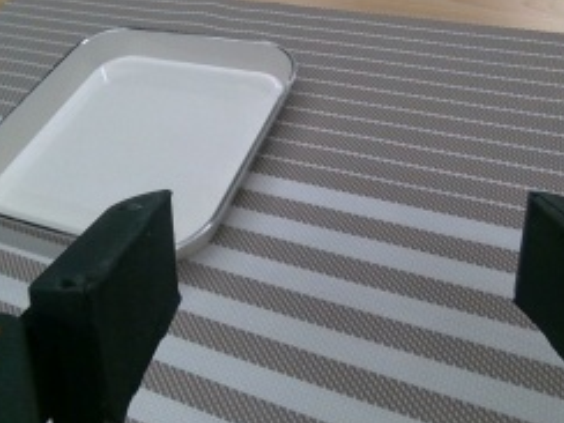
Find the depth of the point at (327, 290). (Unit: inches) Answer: 8.4 in
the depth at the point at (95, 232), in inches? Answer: 3.2 in
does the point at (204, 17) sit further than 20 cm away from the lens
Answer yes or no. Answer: yes
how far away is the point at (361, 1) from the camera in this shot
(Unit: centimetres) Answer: 33.8 cm
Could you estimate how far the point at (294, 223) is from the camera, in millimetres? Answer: 236 mm
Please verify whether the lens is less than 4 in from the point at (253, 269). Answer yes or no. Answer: no
